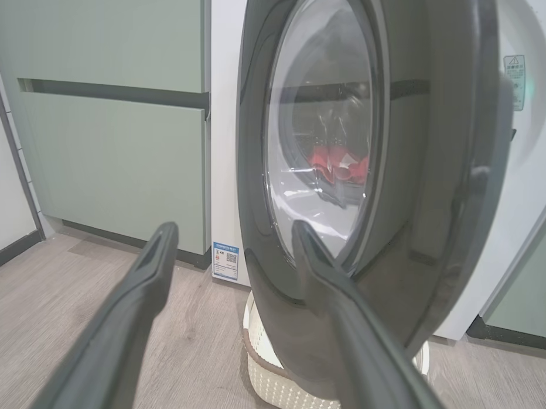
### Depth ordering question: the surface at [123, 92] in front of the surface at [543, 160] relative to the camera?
nope

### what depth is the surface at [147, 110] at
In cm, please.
63.8 centimeters

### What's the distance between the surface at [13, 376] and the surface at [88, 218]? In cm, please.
45.8 centimeters

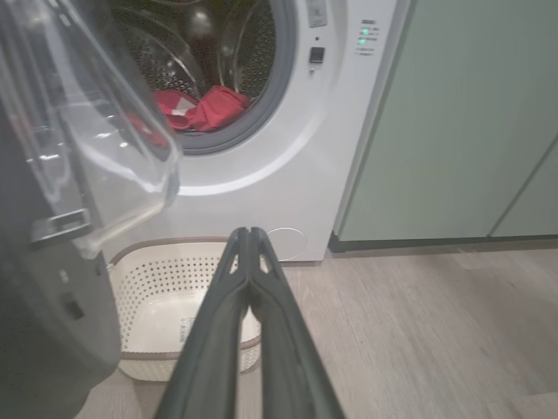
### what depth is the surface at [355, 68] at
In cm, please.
46.8 centimeters

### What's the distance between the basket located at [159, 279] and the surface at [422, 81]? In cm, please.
65.2 centimeters

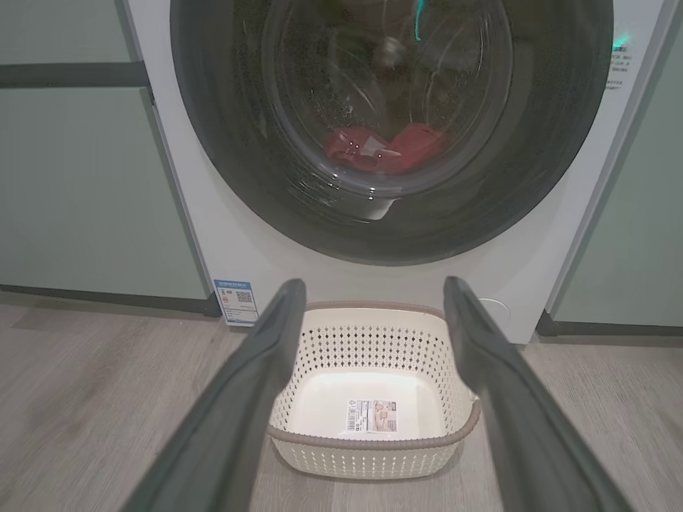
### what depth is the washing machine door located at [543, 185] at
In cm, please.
43.8 centimeters

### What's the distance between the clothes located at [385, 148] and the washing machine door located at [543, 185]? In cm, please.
26.0 centimeters

